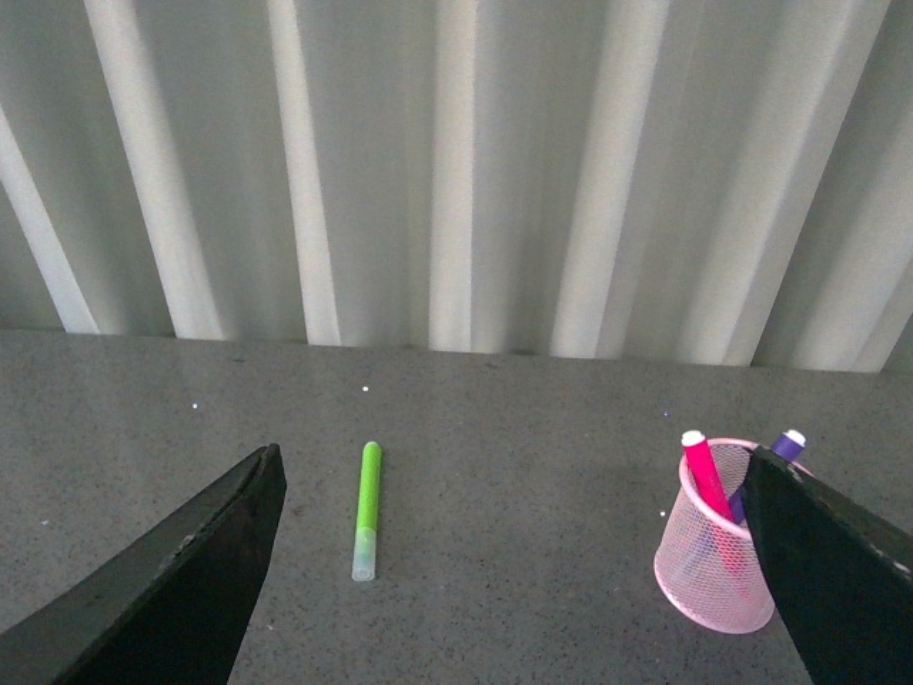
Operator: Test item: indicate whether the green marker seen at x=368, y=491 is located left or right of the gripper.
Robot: left
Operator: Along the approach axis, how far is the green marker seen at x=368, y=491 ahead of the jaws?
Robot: about 265 mm
